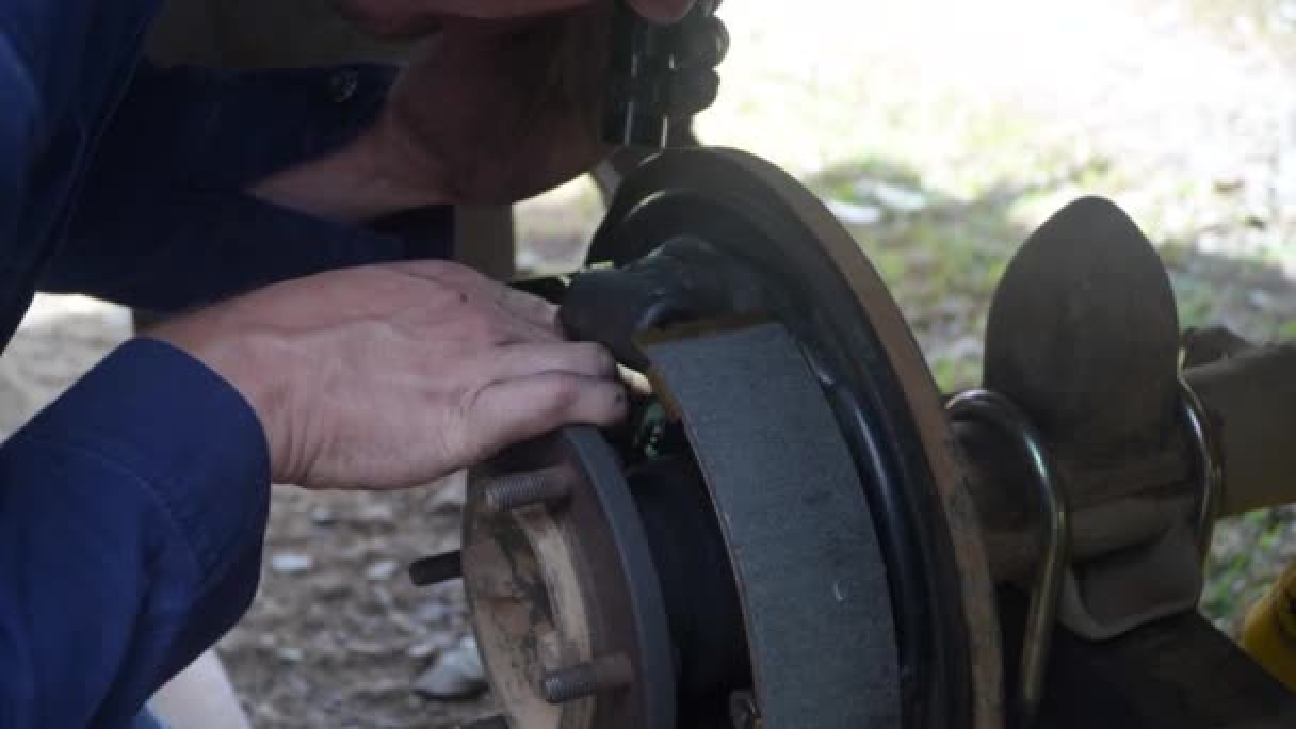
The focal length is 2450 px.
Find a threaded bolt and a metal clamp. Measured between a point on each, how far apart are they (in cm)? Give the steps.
Threaded bolt: pixel (587, 678), depth ≈ 94.6 cm
Metal clamp: pixel (1203, 463), depth ≈ 102.0 cm
Difference across the image ≈ 26.7 cm
Depth difference = 102.0 − 94.6 = 7.4 cm
Straight-line distance = √(difference across the image² + depth difference²) = √(26.7² + 7.4²) = 27.7 cm
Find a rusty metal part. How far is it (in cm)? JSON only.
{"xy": [1107, 408], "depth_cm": 99.6}
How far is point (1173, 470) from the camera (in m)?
1.02
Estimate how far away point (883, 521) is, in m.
0.94
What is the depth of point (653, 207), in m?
1.08
